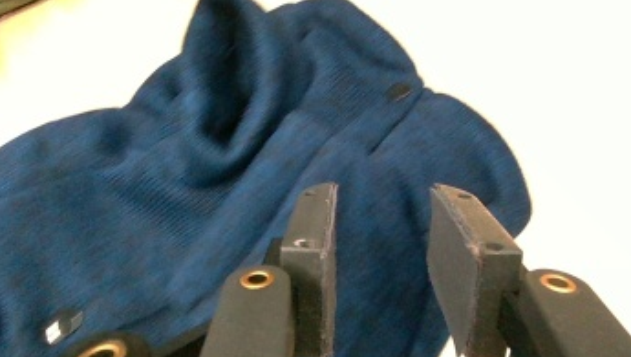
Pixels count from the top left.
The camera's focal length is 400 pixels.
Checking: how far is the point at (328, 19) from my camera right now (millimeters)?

208mm or so.

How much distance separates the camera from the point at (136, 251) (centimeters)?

I'd estimate 17.0cm.

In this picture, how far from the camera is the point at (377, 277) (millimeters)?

Its depth is about 127mm.

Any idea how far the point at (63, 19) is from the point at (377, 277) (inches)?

That's roughly 10.9in.

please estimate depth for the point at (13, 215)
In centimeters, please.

It's roughly 17.2cm from the lens.

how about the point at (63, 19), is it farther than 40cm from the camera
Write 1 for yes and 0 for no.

0

